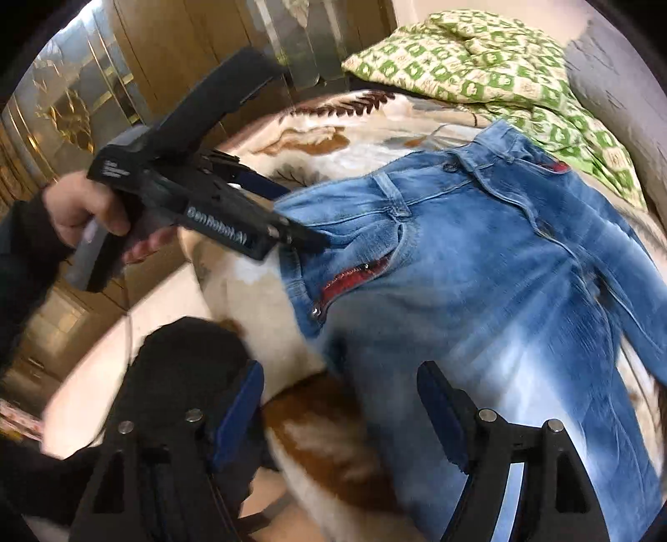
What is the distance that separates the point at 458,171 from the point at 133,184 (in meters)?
0.22

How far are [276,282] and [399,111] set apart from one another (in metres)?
0.34

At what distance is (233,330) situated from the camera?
0.575 ft

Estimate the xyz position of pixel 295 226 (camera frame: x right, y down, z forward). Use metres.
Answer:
(-0.024, -0.038, 0.142)

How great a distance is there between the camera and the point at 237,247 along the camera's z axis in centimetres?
12.4

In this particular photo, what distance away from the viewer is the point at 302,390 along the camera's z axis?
0.454ft

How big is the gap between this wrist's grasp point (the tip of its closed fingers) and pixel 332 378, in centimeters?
1.6

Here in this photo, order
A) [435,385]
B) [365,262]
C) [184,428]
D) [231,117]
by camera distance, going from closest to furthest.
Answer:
[184,428] < [435,385] < [365,262] < [231,117]

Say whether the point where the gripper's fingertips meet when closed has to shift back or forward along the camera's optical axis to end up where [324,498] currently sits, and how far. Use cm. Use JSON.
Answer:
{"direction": "back", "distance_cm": 2.6}

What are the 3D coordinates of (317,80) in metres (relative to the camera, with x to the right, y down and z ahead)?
(-0.070, -0.760, 0.682)

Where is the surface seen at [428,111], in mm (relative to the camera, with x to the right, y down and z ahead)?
(143, -283, 307)

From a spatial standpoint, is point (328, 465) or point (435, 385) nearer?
point (435, 385)

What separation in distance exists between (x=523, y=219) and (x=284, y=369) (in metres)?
0.20

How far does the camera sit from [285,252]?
159mm

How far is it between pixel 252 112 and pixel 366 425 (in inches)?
36.54

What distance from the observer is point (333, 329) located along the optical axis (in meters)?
0.15

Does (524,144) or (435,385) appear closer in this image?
(435,385)

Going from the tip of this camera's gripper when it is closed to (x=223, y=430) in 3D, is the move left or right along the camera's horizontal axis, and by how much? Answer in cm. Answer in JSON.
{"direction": "left", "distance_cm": 3.5}

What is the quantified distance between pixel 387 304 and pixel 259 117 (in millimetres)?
874

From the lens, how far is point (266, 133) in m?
0.33

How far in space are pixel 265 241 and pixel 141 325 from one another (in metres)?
0.94

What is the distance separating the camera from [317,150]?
0.28m

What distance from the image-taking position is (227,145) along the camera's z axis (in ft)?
1.18

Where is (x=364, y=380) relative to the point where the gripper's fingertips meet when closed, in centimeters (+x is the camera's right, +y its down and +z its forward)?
(1.3, 1.0, 0.0)

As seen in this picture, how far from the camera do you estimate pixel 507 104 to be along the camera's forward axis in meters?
0.25

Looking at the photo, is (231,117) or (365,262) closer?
(365,262)

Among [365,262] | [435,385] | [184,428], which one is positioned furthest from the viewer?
[365,262]
